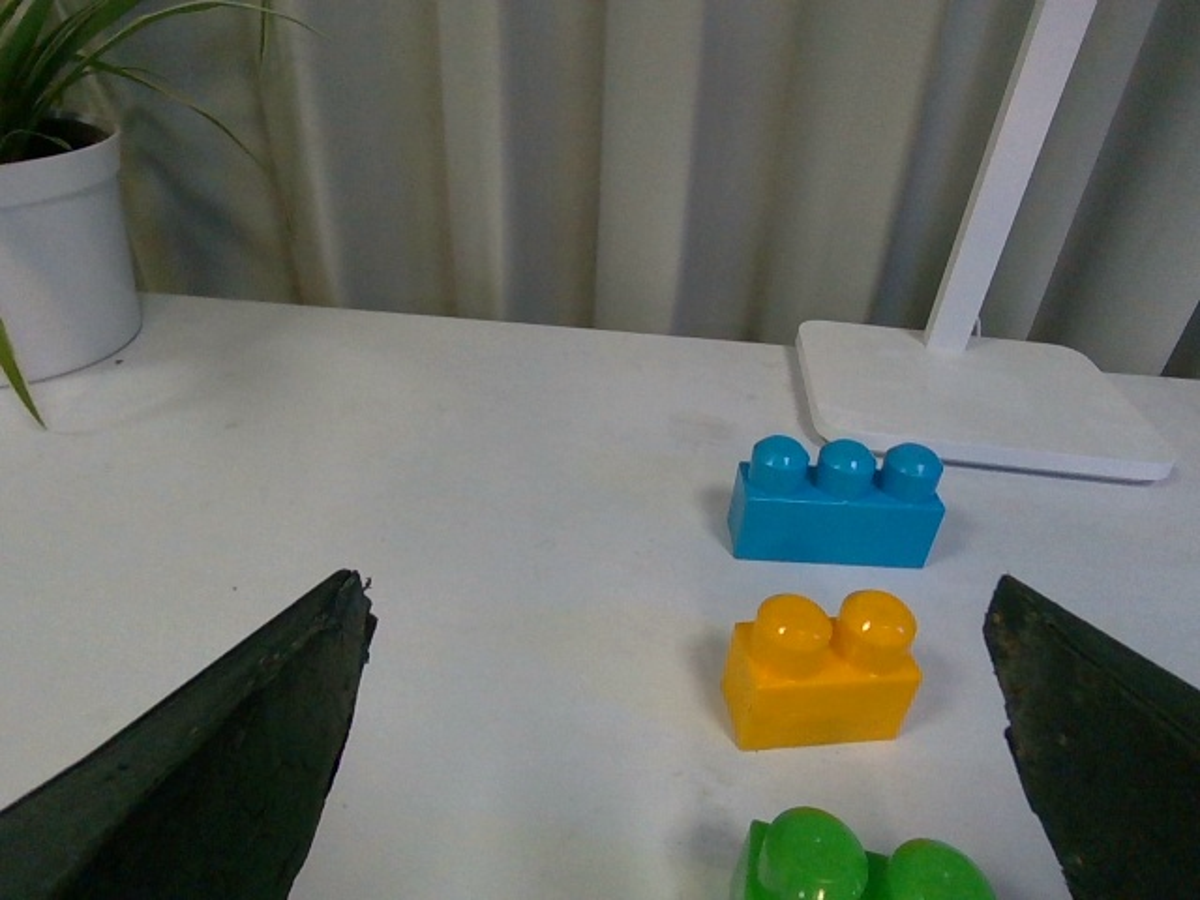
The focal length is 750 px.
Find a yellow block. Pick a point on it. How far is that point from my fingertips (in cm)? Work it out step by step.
Where the fingertips would meet: pixel (675, 596), depth: about 10.2 cm
Yellow block: pixel (822, 668), depth: about 26.7 cm
Forward = object depth - fingertip depth = 26.7 - 10.2 = 16.5 cm
Right of the fingertips: about 7.0 cm
Down from the fingertips: about 5.6 cm
Straight-line distance = sqrt(forward^2 + right^2 + down^2) = sqrt(16.5^2 + 7.0^2 + 5.6^2) = 18.8 cm
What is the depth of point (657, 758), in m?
0.279
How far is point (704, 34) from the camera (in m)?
0.524
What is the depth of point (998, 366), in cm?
54.5
